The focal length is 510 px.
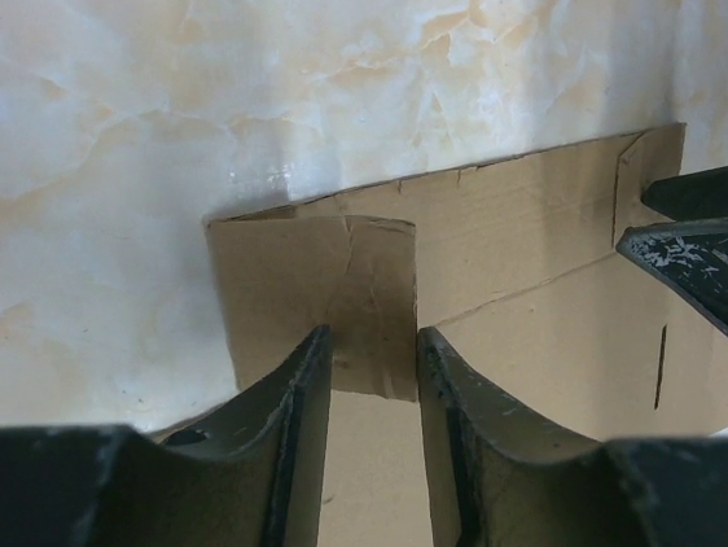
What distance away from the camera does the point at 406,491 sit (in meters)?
0.215

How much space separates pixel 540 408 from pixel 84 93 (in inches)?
9.18

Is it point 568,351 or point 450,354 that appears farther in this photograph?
point 568,351

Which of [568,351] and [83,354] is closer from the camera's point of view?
[83,354]

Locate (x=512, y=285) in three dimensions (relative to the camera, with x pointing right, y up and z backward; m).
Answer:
(0.065, -0.005, -0.220)

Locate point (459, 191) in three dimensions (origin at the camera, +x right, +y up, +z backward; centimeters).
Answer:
(3.6, 3.1, -19.2)

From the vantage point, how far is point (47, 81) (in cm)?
11.9

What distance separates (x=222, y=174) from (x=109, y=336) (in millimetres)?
54

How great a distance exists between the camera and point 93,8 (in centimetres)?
12.0

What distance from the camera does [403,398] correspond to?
0.489ft

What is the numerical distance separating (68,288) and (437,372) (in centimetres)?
9.6

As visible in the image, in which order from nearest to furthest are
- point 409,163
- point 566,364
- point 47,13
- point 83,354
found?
point 47,13 → point 83,354 → point 409,163 → point 566,364

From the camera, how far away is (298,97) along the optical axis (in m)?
0.151

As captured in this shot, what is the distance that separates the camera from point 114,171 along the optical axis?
131mm

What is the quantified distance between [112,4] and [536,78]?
5.97 inches

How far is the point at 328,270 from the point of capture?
5.60 inches

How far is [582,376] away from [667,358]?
8.9 cm

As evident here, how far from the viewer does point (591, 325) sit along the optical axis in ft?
0.854

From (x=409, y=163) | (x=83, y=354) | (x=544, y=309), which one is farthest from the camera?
(x=544, y=309)

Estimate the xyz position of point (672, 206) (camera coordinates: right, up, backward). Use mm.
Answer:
(155, 33, -247)

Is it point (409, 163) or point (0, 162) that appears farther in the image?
point (409, 163)

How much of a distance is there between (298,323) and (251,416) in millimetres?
67

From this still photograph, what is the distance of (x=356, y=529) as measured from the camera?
0.671 feet
